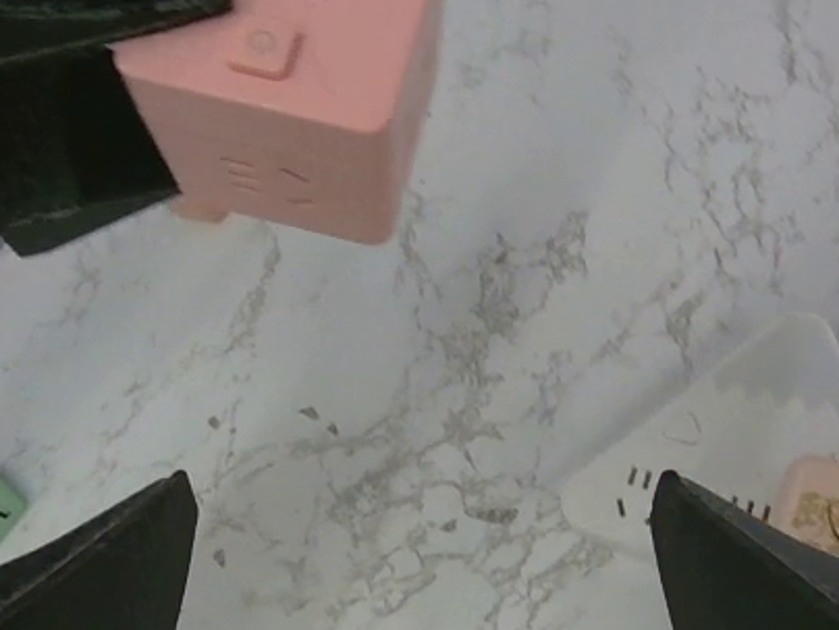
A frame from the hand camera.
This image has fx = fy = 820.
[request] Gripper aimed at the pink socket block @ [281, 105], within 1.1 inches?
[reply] No
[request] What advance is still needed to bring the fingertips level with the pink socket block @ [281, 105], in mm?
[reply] 72
